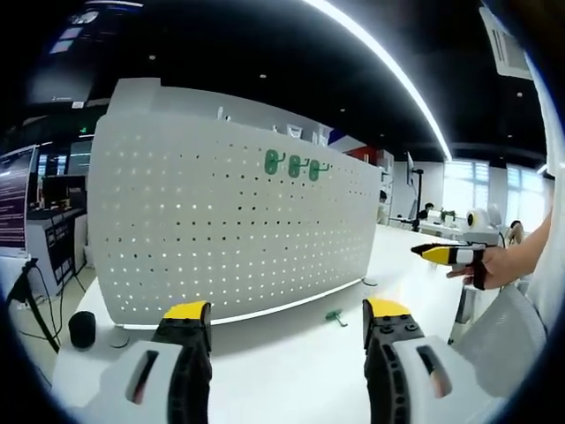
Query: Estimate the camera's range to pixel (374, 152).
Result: 442.9cm
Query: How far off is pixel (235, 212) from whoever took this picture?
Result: 30.5cm
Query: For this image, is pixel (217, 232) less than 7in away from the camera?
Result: no
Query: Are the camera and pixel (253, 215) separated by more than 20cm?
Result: yes
